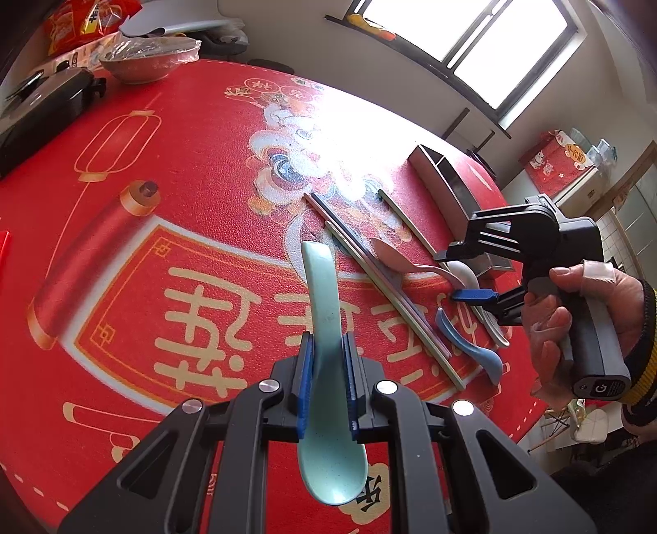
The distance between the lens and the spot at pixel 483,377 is 24.3 cm.
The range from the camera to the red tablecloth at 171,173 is 20.4 cm.
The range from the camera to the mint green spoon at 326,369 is 11.2 cm.
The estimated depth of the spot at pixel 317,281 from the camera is 12.7 cm.
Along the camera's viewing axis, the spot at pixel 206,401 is 13.2 cm out.
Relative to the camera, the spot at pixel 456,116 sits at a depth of 125.4 cm.
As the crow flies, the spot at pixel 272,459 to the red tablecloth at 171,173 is 26.1 cm.
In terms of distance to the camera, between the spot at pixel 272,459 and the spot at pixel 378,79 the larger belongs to the spot at pixel 378,79.
